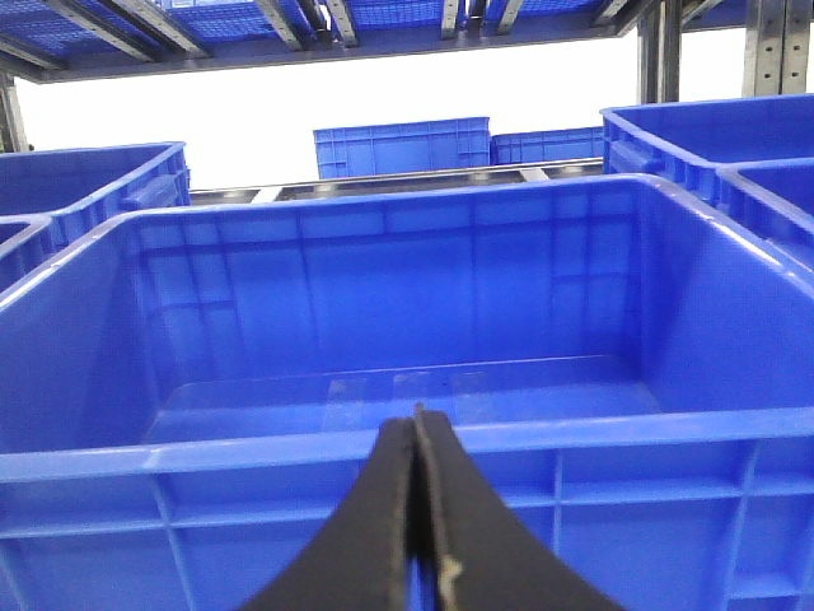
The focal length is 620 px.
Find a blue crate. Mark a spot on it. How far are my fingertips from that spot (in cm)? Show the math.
Where the fingertips would meet: pixel (419, 463), depth ~ 11.7 cm
Blue crate: pixel (453, 143), depth ~ 156.1 cm
Forward = object depth - fingertip depth = 156.1 - 11.7 = 144.4 cm
Right of the fingertips ~ 12.3 cm
Down from the fingertips ~ -40.0 cm
Total distance = sqrt(forward**2 + right**2 + down**2) = sqrt(144.4**2 + 12.3**2 + (-40.0)**2) = 150.3 cm
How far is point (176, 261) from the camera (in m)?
0.517
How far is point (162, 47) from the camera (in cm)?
207.6
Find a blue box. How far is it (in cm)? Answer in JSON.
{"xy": [207, 363], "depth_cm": 55.3}
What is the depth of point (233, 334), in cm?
54.2
